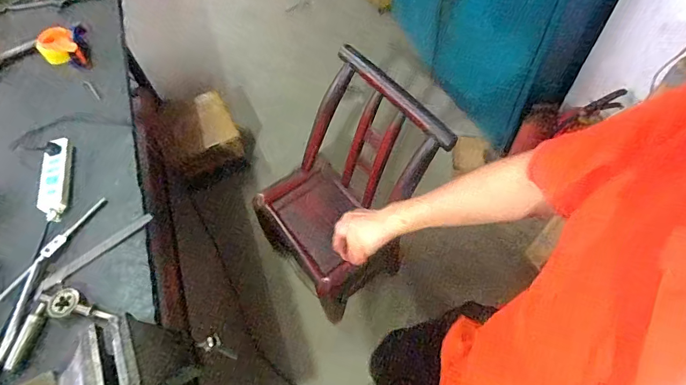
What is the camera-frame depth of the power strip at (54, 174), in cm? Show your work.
Edge pixels: (60, 138), (50, 222)
Actual size across the view ≈ 20.6 cm
Apparent size = √((60 - 50)² + (222 - 138)²) = 85 px
Focal length ≈ 410 px
Depth = focal length · actual size / apparent size = 410 · 20.6 / 85 = 99.4 cm
